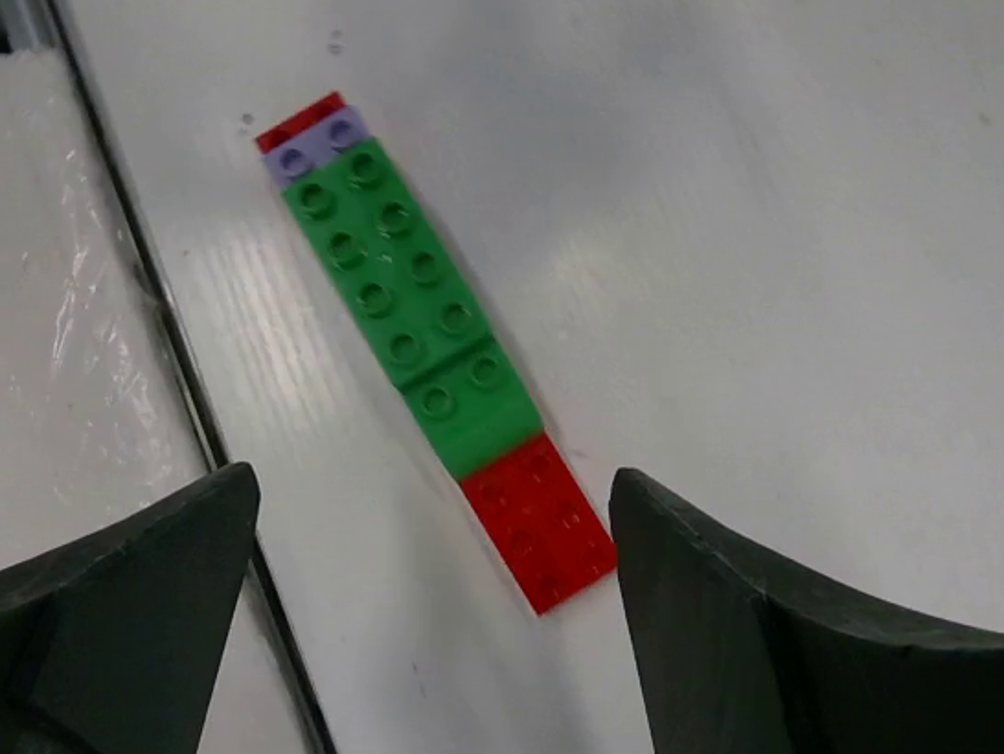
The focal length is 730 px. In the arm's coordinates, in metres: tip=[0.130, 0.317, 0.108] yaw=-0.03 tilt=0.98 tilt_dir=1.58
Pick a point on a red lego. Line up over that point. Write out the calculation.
Red lego: at (548, 536)
Spot straight below the gripper: (452, 479)
Gap right in the image ≈ 0.030 m
Gap up in the image ≈ -0.017 m
Image right, in the arm's axes = (cos(yaw), sin(yaw)) = (cos(-0.03), sin(-0.03)) = (1.000, -0.030)
Image up, in the arm's axes = (-sin(yaw), cos(yaw)) = (0.030, 1.000)
Move = gap right * image right + gap up * image up = 0.030 * (1.000, -0.030) + (-0.017) * (0.030, 1.000) = (0.029, -0.018) m
Target = tip + move = (0.130, 0.317) + (0.029, -0.018) = (0.159, 0.299) m
Length of the move = sqrt(0.029^2 + (-0.018)^2) = 0.034 m
Already lined up (within 0.02 m)? 0.034 >= 0.02, so no
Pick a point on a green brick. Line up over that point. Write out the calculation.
Green brick: at (401, 287)
Spot straight below the gripper: (452, 479)
Gap right in the image ≈ -0.013 m
Gap up in the image ≈ 0.053 m
Image right, in the arm's axes = (cos(yaw), sin(yaw)) = (cos(-0.03), sin(-0.03)) = (1.000, -0.030)
Image up, in the arm's axes = (-sin(yaw), cos(yaw)) = (0.030, 1.000)
Move = gap right * image right + gap up * image up = -0.013 * (1.000, -0.030) + 0.053 * (0.030, 1.000) = (-0.011, 0.053) m
Target = tip + move = (0.130, 0.317) + (-0.011, 0.053) = (0.119, 0.370) m
Length of the move = sqrt((-0.011)^2 + 0.053^2) = 0.054 m
Already lined up (within 0.02 m)? 0.054 >= 0.02, so no
